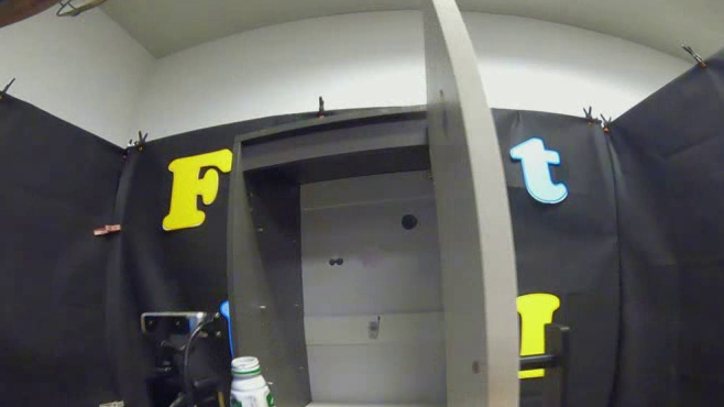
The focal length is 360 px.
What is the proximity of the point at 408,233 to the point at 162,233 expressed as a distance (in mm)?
897

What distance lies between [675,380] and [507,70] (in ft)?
4.717

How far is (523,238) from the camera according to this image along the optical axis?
3.460 feet

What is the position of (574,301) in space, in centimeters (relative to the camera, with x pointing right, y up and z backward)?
(69.5, -32.8, -95.6)

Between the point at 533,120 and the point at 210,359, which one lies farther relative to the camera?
the point at 533,120

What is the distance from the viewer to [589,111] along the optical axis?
1.194m

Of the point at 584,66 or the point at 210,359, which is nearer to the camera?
the point at 210,359

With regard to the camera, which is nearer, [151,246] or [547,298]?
[547,298]

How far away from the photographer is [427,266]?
2.776ft

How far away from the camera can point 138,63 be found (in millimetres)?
1586

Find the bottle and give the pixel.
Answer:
[248, 393]

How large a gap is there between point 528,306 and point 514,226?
11.78 inches

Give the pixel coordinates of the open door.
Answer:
(467, 266)

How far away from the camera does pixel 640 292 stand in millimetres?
852

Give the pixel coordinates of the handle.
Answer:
(555, 381)

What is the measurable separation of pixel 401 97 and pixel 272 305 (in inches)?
42.32

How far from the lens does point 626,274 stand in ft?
3.054

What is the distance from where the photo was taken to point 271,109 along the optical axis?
1400 mm

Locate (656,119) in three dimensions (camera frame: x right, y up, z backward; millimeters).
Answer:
(931, 399, -841)

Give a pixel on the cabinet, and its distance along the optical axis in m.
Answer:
(366,266), 0.875 m

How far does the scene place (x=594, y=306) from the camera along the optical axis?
36.89 inches
